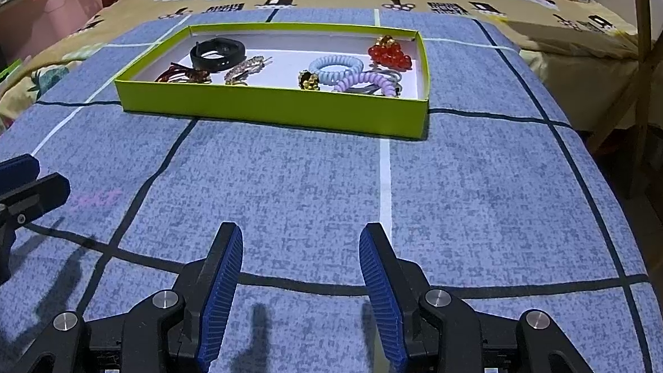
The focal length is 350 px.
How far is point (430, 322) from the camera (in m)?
0.069
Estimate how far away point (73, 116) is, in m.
0.311
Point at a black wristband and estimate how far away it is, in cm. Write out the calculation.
Pixel: (231, 51)
Endpoints: (192, 62), (244, 46)
Size in pixels = sqrt((244 - 192)^2 + (62 - 46)^2) = 54 px
Actual size: about 5.9 cm
Distance = focal length * actual size / size in pixels = 350 * 5.9 / 54 = 38.2 cm
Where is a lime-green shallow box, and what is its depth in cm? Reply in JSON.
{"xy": [271, 97], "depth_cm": 25.7}
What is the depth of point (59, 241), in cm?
18.3
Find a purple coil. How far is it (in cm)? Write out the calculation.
Pixel: (367, 77)
Endpoints: (340, 80), (393, 85)
Size in pixels = sqrt((393 - 340)^2 + (85 - 80)^2) = 53 px
Actual size: about 4.5 cm
Distance = focal length * actual size / size in pixels = 350 * 4.5 / 53 = 29.7 cm
